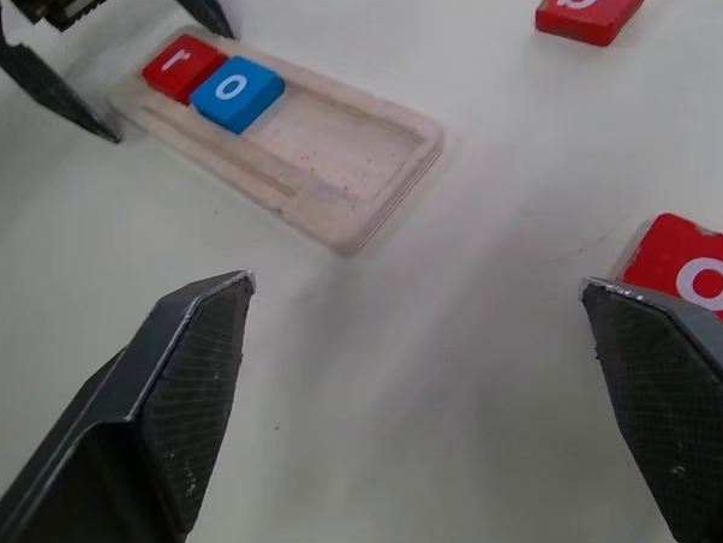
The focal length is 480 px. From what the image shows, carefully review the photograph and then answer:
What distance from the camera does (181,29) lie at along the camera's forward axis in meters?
0.250

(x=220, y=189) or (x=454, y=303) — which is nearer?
(x=454, y=303)

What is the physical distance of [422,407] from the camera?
128 millimetres

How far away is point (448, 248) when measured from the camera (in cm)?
14.9

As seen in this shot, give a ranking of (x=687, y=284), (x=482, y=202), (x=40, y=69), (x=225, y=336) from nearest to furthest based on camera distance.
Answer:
(x=225, y=336) < (x=687, y=284) < (x=482, y=202) < (x=40, y=69)

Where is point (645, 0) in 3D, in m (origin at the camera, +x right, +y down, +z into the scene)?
(0.103, -0.098, 0.169)

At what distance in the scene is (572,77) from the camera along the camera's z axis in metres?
0.164

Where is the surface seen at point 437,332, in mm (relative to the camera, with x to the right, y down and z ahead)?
(22, 17, 137)

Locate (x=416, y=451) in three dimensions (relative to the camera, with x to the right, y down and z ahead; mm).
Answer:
(14, 47, 124)

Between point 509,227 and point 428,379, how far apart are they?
0.053m

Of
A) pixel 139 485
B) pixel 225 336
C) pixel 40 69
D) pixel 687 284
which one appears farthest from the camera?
pixel 40 69

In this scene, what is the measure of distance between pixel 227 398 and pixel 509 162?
0.388 ft

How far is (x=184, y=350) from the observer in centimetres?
6.8

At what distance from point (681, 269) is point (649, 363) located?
55 mm

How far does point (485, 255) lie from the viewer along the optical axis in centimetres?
14.4

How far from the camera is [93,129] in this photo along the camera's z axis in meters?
0.220

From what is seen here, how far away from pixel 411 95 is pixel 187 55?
115mm

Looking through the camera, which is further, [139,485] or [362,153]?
[362,153]

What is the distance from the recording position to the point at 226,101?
0.648 ft

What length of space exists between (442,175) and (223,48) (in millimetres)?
138

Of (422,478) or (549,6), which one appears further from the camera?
(549,6)

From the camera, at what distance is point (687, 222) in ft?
0.409

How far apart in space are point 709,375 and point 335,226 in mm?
118
